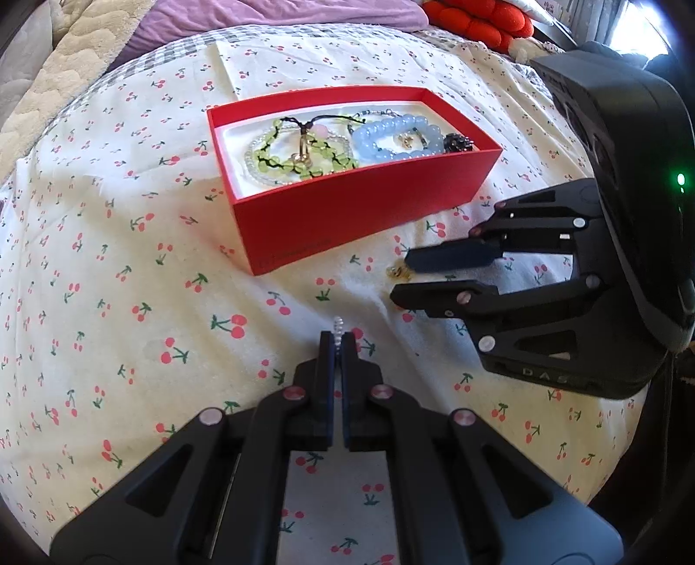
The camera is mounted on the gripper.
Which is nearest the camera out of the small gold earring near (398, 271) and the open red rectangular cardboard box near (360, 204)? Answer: Looks like the open red rectangular cardboard box.
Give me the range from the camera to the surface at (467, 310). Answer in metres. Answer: 0.104m from the camera.
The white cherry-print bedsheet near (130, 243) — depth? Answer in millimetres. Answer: Looks like 129mm.
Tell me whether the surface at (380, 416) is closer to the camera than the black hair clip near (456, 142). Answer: Yes
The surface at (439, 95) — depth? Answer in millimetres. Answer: Somewhere near 266mm.
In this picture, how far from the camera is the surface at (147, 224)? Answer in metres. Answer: Around 0.128m.
